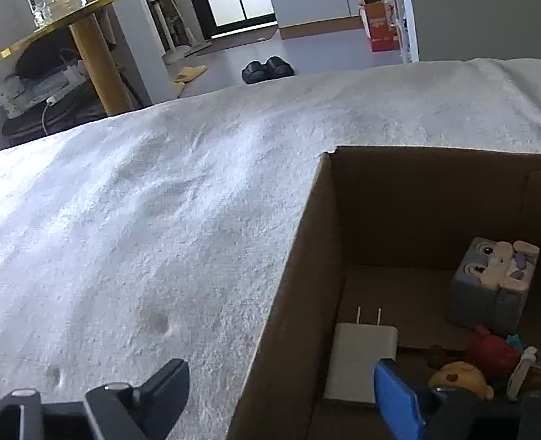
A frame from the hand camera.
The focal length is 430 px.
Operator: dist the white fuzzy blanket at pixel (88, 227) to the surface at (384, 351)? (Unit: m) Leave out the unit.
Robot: 0.360
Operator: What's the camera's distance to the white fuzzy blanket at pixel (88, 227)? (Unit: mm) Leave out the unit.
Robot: 442
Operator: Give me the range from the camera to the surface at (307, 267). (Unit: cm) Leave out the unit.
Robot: 18.5
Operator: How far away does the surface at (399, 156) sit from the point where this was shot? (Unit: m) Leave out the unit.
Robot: 0.217
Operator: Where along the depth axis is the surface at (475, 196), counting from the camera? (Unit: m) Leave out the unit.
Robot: 0.214
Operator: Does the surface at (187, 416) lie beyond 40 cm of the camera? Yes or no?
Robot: no
